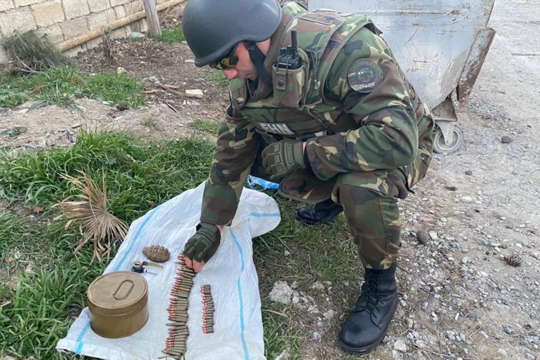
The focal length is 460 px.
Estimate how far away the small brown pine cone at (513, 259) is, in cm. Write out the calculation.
Edge pixels: (503, 259), (521, 259)
Physical span ≈ 11.0 cm
Span in pixels = 521 - 503 = 18 px
Depth = focal length × physical span / span in pixels = 460 × 11.0 / 18 = 281.1 cm
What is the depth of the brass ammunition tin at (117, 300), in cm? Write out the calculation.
Edge pixels: (118, 270), (118, 338)
Physical span ≈ 29.3 cm
Span in pixels = 338 - 270 = 68 px
Depth = focal length × physical span / span in pixels = 460 × 29.3 / 68 = 198.2 cm
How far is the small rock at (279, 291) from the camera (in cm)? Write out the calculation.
Edge pixels: (269, 292), (292, 297)
Physical span ≈ 12.4 cm
Span in pixels = √((292 - 269)² + (297 - 292)²) = 24 px
Depth = focal length × physical span / span in pixels = 460 × 12.4 / 24 = 237.7 cm
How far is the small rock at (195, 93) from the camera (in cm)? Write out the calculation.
Edge pixels: (184, 92), (203, 94)
Physical span ≈ 19.4 cm
Span in pixels = √((203 - 184)² + (94 - 92)²) = 19 px
Depth = focal length × physical span / span in pixels = 460 × 19.4 / 19 = 469.7 cm
